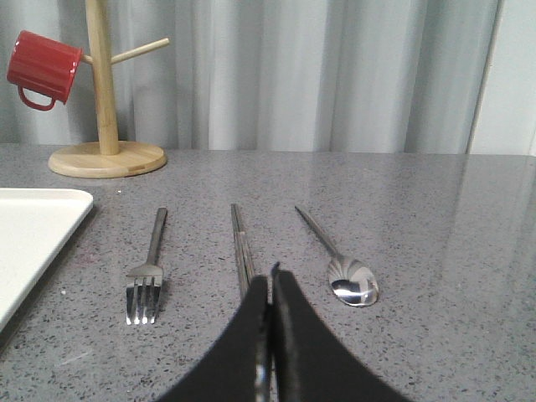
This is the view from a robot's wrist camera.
Query: After a horizontal flip of the image, would the fork at (149, 268) sit on the left side of the spoon at (347, 277)?
Result: no
Query: To widen the gap between the fork at (149, 268) and the spoon at (347, 277) by moving only the spoon at (347, 277), should it be shoved left or right in the image?
Result: right
